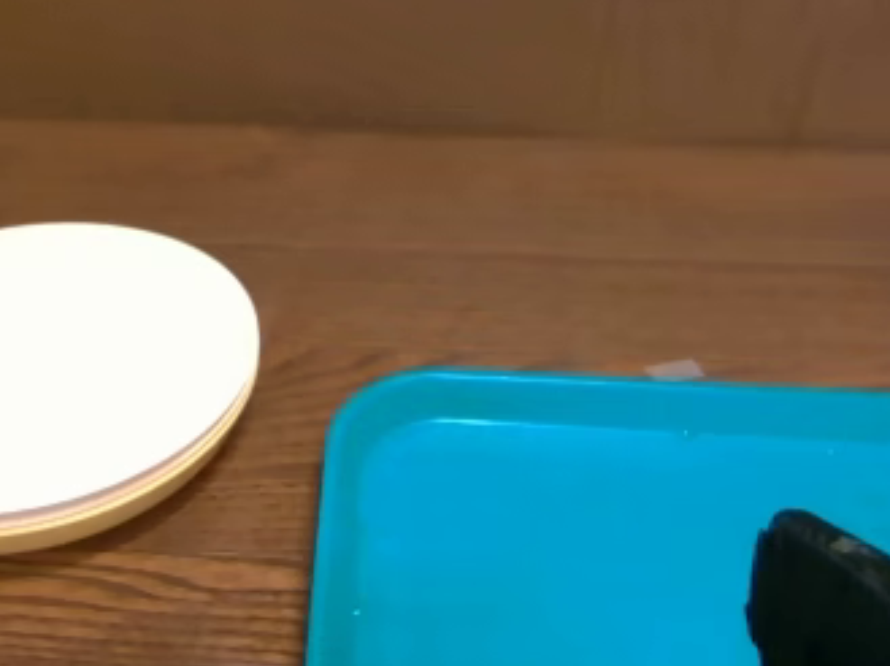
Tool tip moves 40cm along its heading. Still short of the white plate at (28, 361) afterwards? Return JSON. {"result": false}
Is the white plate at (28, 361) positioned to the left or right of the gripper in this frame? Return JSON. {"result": "left"}
